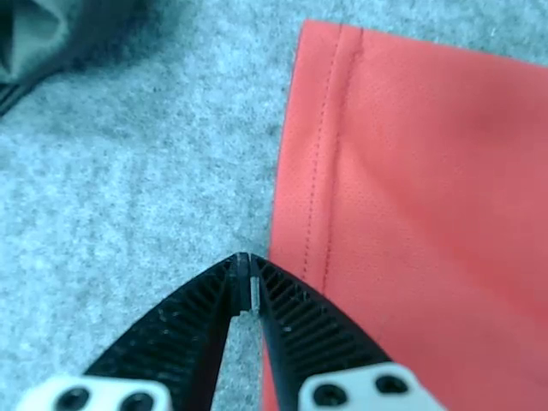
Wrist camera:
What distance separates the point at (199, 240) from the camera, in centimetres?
Roughly 13.1 cm
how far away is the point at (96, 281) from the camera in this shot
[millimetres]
Roughly 132 mm
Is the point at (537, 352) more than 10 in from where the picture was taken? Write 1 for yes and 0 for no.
0
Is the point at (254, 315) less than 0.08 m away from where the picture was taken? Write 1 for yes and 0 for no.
0
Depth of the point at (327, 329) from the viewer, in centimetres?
Roughly 9.3 cm
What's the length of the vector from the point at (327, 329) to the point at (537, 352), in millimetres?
Roughly 82 mm
